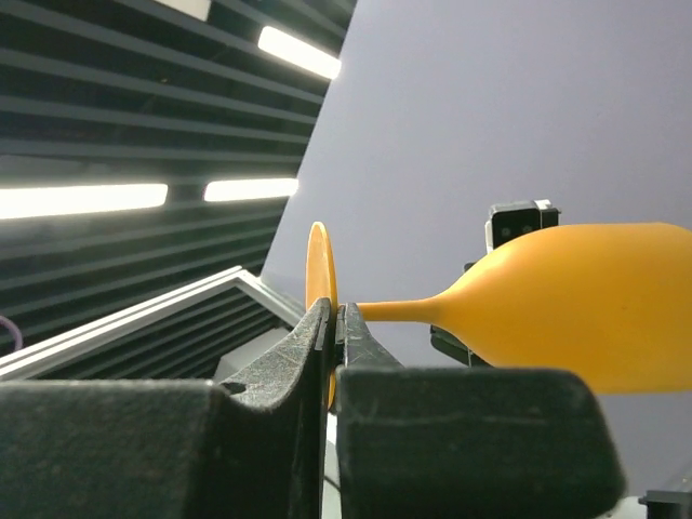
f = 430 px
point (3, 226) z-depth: 1.81 meters
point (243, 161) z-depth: 2.79 meters
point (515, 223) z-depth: 0.37 meters
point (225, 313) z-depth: 3.39 meters
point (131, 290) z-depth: 2.54 meters
